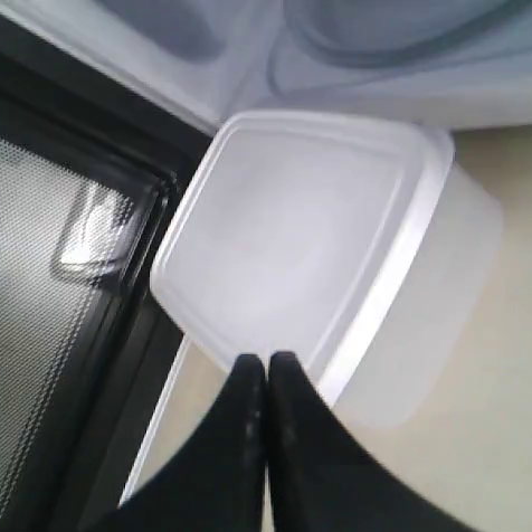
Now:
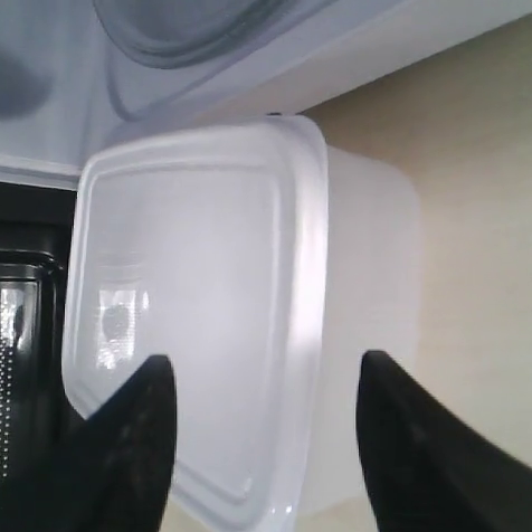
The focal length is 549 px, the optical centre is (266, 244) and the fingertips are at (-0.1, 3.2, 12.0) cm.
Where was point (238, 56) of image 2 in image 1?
[396, 73]
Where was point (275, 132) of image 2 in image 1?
[416, 135]
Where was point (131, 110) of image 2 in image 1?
[282, 88]
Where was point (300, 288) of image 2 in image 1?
[393, 253]
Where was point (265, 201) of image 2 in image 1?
[389, 179]
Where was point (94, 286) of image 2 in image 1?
[205, 209]
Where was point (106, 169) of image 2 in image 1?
[249, 125]
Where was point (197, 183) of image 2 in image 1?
[331, 155]
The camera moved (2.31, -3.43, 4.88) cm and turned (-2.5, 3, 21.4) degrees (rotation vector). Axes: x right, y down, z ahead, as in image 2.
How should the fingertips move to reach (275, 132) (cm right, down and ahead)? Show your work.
Match in image 1: (416, 135)
Lens distortion: small
With the camera's turn undone = (416, 135) rotated by (2.5, -3, -21.4) degrees = (333, 70)
Disparity in y = 70 − 132 = -62 px
Pixels from centre = 70 − 244 = -174 px
Depth = (focal length × move down − pixels from centre × move ahead) / disparity = (549 × (-3.43) − (-174) × 4.88) / (-62) = (-1883.07 − (-849.12)) / (-62) = -1033.95 / (-62) = 16.7 cm
Right of the camera = (x − centre x) × depth / focal length = (275 − 266) × 16.7 / 549 = 0.3 cm
Down from the camera = (y − centre y) × depth / focal length = (132 − 244) × 16.7 / 549 = -3.4 cm
From the fingertips = (right, down, depth) − fingertips = (0.3, -3.4, 16.7) − (-0.1, 3.2, 12.0) = (0.4, -6.6, 4.7) cm
Is that point where the fingertips would close? no
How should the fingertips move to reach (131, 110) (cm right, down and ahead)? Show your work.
Match in image 1: (282, 88)
Lens distortion: small
With the camera's turn undone = (282, 88) rotated by (2.5, -3, -21.4) degrees = (190, 72)
Disparity in x = 190 − 131 = 59 px
Pixels from centre = 190 − 266 = -76 px
Depth = (focal length × move right − pixels from centre × move ahead) / disparity = (549 × 2.31 − (-76) × 4.88) / 59 = (1268.19 − (-370.88)) / 59 = 1639.07 / 59 = 27.8 cm
Right of the camera = (x − centre x) × depth / focal length = (131 − 266) × 27.8 / 549 = -6.8 cm
Down from the camera = (y − centre y) × depth / focal length = (110 − 244) × 27.8 / 549 = -6.8 cm
From the fingertips = (right, down, depth) − fingertips = (-6.8, -6.8, 27.8) − (-0.1, 3.2, 12.0) = (-6.7, -10.0, 15.8) cm
Is that point where the fingertips would close? no
